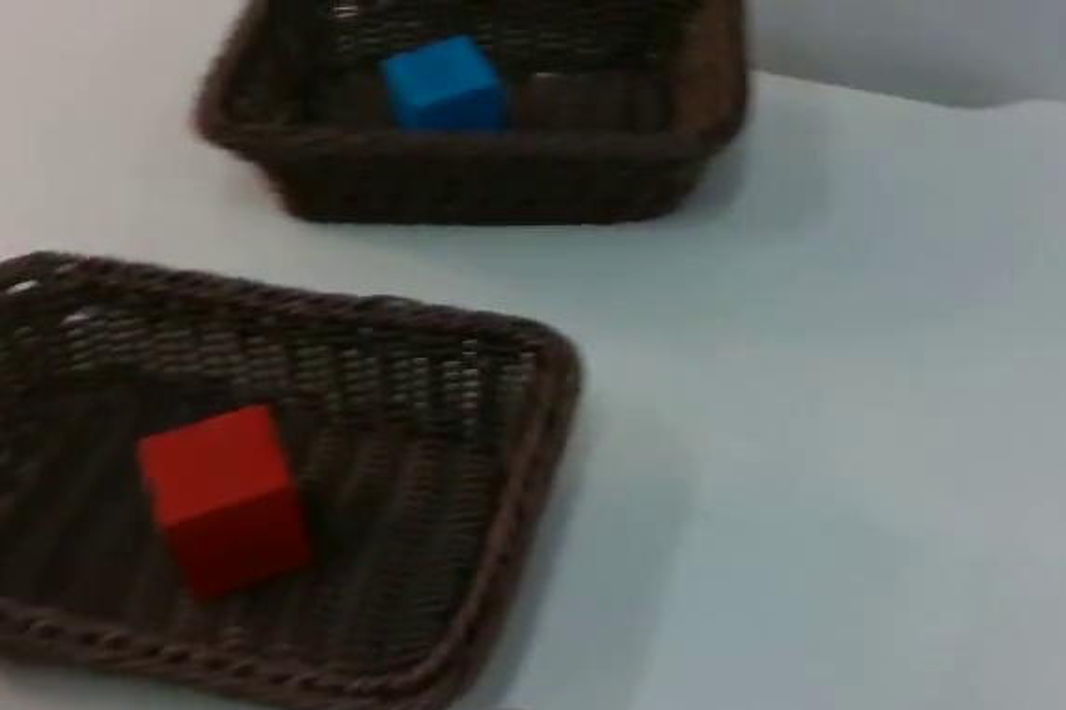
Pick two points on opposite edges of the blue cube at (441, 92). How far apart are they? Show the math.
True span ≈ 5.9 cm
Opposite edges: (392, 105), (498, 78)
Span in pixels = sqrt((498 - 392)^2 + (105 - 78)^2) = 109 px
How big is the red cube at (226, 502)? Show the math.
True span ≈ 6.7 cm
Opposite edges: (198, 423), (254, 581)
Span in pixels = sqrt((254 - 198)^2 + (581 - 423)^2) = 168 px
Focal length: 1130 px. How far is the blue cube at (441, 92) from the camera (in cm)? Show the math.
Distance = focal length * true span / span in pixels = 1130 * 5.9 / 109 = 61.2 cm
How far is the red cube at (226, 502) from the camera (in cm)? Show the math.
Distance = focal length * true span / span in pixels = 1130 * 6.7 / 168 = 45.1 cm
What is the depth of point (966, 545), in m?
0.485
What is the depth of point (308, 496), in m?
0.500
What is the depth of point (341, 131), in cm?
58.3
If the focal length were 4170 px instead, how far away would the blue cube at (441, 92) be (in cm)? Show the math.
Distance = focal length * true span / span in pixels = 4170 * 5.9 / 109 = 225.7 cm
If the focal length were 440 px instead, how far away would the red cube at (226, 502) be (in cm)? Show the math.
Distance = focal length * true span / span in pixels = 440 * 6.7 / 168 = 17.5 cm
